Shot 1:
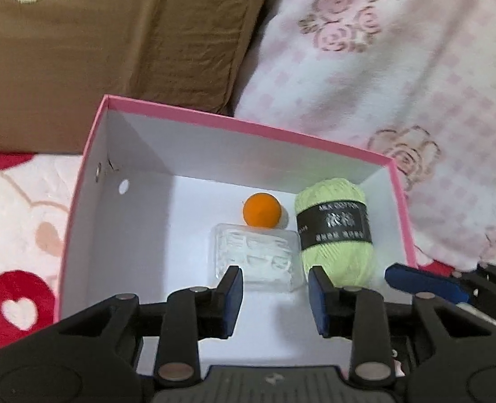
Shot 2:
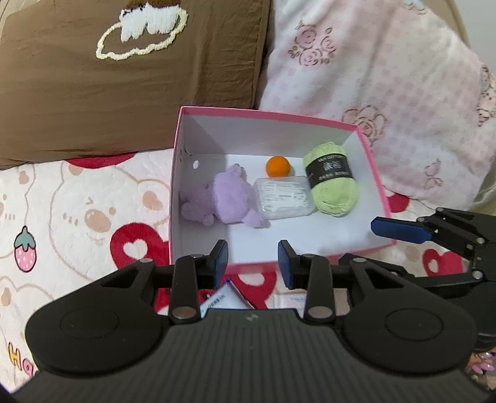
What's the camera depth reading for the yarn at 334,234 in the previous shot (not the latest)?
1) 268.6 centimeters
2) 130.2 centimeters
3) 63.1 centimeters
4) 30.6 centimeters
4
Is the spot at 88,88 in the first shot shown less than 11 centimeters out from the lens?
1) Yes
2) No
2
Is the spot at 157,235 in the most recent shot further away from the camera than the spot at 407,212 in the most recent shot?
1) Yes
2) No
2
